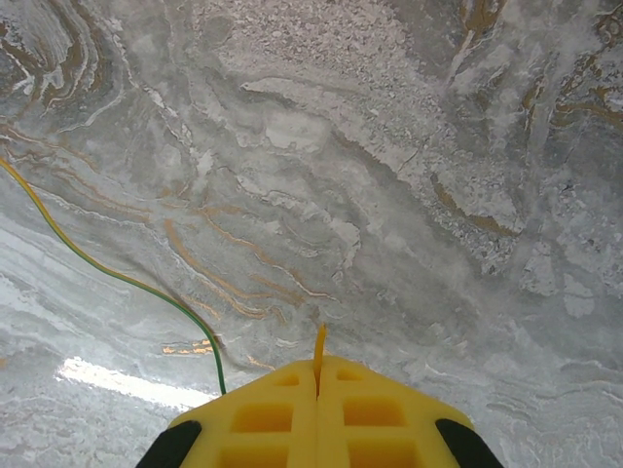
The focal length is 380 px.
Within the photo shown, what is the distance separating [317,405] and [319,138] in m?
0.10

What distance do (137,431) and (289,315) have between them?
76mm

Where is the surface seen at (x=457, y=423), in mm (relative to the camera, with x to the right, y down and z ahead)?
(24, 31, 62)

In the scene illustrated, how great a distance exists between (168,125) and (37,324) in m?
0.09

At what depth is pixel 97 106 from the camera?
0.485 ft

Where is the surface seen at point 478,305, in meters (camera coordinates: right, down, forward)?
(0.063, 0.027, 0.144)

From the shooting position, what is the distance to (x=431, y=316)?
0.14 m

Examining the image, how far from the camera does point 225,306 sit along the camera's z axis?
14.7cm

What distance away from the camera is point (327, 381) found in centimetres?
7.8

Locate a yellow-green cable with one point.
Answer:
[147, 289]

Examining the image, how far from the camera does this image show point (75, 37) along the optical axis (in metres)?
0.15

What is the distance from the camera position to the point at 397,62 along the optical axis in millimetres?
145

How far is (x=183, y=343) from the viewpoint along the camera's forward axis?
0.483 ft

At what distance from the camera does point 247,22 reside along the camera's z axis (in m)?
0.15

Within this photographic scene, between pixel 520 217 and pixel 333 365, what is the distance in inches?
3.96
